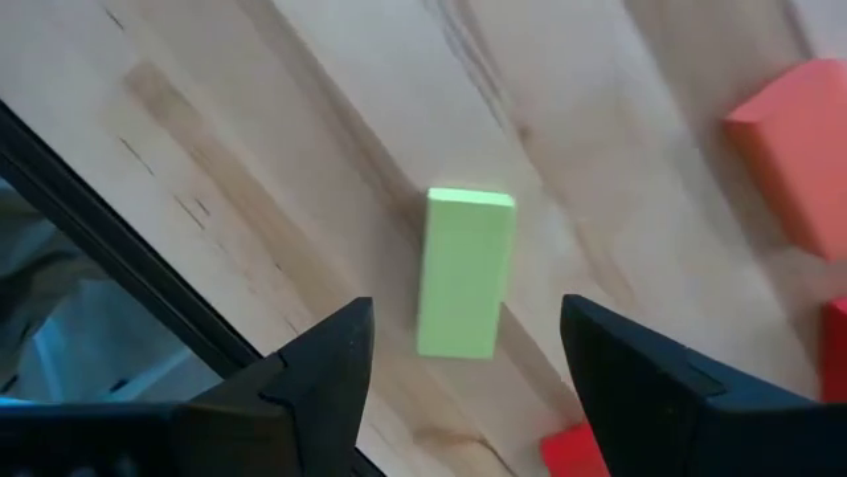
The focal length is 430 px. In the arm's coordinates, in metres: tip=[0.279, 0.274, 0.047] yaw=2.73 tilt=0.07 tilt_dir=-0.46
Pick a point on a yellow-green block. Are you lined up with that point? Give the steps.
Yellow-green block: pixel (462, 270)
Where the gripper would land: (471, 249)
Gap right in the picture ≈ -0.003 m
Gap up in the picture ≈ -0.008 m
Picture right, in the arm's axes = (cos(yaw), sin(yaw)) = (cos(2.73), sin(2.73)) = (-0.916, 0.400)
Picture up, in the arm's axes = (-sin(yaw), cos(yaw)) = (-0.400, -0.916)
Move = gap right × picture right + gap up × picture up = -0.003 × (-0.916, 0.400) + (-0.008) × (-0.400, -0.916) = (0.006, 0.006) m
New position = tip + move = (0.279, 0.274) + (0.006, 0.006) = (0.285, 0.280) m
Distance to move = √(0.006² + 0.006²) = 0.008 m
Lined up (within 0.02 m)? 0.008 < 0.02, so yes
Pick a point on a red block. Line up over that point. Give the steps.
Red block: pixel (569, 449)
Where the gripper would land: (471, 249)
Gap right in the picture ≈ 0.046 m
Gap up in the picture ≈ -0.096 m
Picture right, in the arm's axes = (cos(yaw), sin(yaw)) = (cos(2.73), sin(2.73)) = (-0.916, 0.400)
Picture up, in the arm's axes = (-sin(yaw), cos(yaw)) = (-0.400, -0.916)
Move = gap right × picture right + gap up × picture up = 0.046 × (-0.916, 0.400) + (-0.096) × (-0.400, -0.916) = (-0.004, 0.106) m
New position = tip + move = (0.279, 0.274) + (-0.004, 0.106) = (0.275, 0.380) m
Distance to move = √((-0.004)² + 0.106²) = 0.106 m
Lined up before moving (within 0.02 m)? 0.106 ≥ 0.02, so no
